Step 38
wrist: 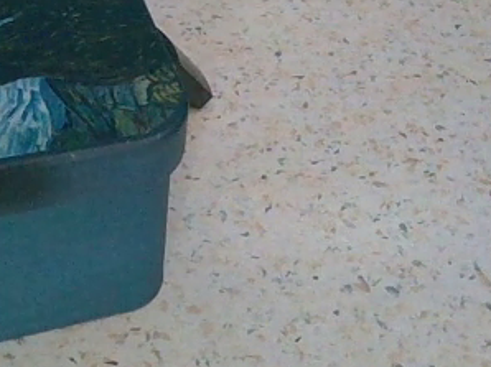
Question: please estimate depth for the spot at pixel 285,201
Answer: 224 mm

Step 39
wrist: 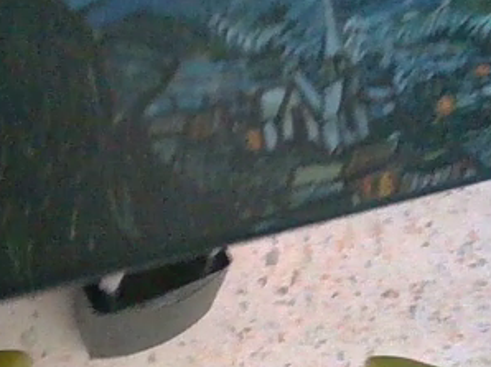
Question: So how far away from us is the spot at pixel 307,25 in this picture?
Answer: 88 mm

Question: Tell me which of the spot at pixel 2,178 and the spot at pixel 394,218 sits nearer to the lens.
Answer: the spot at pixel 2,178

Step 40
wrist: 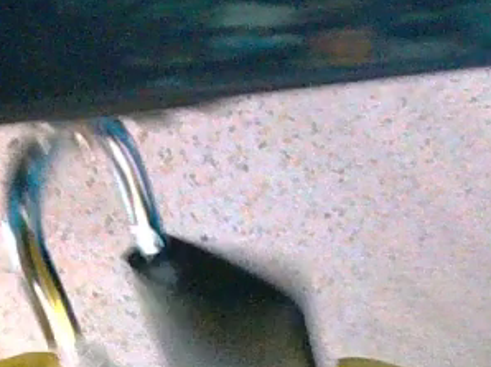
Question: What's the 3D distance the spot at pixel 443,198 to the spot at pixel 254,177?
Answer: 148 mm

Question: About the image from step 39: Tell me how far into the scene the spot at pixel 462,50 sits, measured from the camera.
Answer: 104 mm

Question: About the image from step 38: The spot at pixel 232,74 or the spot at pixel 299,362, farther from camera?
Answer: the spot at pixel 232,74

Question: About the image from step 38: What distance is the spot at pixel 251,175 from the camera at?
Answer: 230 mm

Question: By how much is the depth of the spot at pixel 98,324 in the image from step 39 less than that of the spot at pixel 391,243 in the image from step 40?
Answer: 233 mm

